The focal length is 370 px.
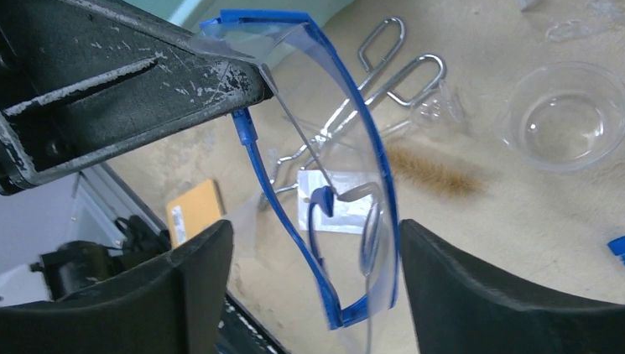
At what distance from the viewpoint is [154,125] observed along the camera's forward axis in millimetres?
128

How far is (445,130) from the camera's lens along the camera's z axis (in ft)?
0.955

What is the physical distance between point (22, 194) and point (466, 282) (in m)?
0.750

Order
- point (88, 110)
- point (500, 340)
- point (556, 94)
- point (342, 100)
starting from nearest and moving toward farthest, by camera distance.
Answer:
1. point (500, 340)
2. point (88, 110)
3. point (556, 94)
4. point (342, 100)

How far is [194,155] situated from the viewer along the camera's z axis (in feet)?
1.583

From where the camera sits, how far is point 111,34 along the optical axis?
12.1cm

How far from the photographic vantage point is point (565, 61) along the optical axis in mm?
243

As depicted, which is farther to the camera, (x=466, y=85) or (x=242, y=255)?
(x=242, y=255)

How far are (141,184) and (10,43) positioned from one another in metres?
0.468

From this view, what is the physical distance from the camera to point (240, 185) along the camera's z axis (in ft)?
1.414

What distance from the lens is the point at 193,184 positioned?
48.4 centimetres

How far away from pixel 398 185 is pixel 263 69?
0.214 metres

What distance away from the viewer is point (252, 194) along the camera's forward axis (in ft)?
1.373

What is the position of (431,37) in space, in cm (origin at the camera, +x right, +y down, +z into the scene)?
(9.7, -11.4, 29.7)

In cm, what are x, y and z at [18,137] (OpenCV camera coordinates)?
(-9.4, -1.2, 11.8)

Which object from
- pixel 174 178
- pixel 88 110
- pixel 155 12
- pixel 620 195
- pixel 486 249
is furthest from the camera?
pixel 174 178

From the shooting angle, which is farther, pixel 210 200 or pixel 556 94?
pixel 210 200

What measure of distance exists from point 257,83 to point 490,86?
21.4cm

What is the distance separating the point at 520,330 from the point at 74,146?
0.144m

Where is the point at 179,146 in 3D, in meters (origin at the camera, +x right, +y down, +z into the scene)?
(-0.180, -0.041, 0.501)

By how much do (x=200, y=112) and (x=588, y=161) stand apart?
24.8 cm

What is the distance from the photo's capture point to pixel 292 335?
0.387 meters

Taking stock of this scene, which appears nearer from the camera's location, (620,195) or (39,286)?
(620,195)
